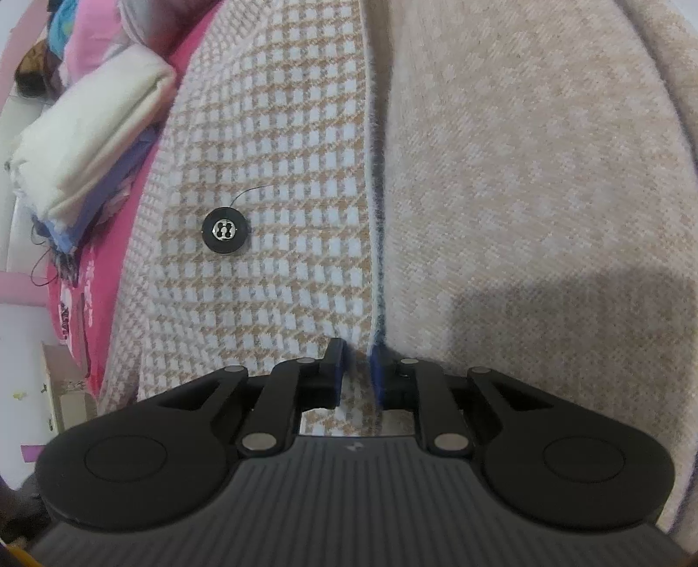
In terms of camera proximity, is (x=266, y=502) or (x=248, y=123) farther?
(x=248, y=123)

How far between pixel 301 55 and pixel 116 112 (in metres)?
0.335

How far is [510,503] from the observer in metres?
0.038

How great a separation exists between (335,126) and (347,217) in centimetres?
4.7

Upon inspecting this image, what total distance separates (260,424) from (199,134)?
17.9 centimetres

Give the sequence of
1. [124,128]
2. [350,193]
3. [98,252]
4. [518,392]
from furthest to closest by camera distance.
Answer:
[98,252] > [124,128] > [350,193] > [518,392]

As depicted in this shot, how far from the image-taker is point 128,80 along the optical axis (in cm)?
30.9

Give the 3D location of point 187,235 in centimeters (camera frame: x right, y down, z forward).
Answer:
(-9.2, -1.9, 16.6)

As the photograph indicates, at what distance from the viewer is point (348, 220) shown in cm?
13.7

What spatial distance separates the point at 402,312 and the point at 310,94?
0.119 meters

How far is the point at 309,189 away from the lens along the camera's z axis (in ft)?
0.477

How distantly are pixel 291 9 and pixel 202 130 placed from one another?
3.63 inches

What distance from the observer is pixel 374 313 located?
0.132m

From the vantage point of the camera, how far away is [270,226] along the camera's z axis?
0.153 m

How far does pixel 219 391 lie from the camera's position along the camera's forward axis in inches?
2.84

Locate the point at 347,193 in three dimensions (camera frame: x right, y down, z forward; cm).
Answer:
(-0.2, -3.3, 13.8)

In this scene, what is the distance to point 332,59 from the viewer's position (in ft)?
0.485

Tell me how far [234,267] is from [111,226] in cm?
38.6

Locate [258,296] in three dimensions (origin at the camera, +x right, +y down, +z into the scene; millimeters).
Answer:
(-45, 13, 152)

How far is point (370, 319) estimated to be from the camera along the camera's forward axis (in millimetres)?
132

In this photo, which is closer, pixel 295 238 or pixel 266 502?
pixel 266 502

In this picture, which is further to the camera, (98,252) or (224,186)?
(98,252)

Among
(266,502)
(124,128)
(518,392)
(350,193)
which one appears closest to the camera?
(266,502)
